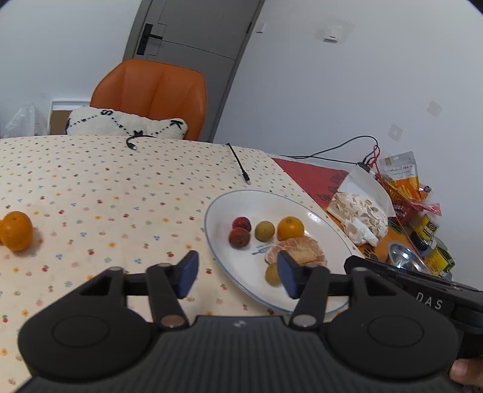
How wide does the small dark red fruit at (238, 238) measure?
roughly 27 mm
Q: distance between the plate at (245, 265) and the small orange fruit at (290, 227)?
roughly 85 mm
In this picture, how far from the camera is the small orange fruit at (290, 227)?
roughly 296 mm
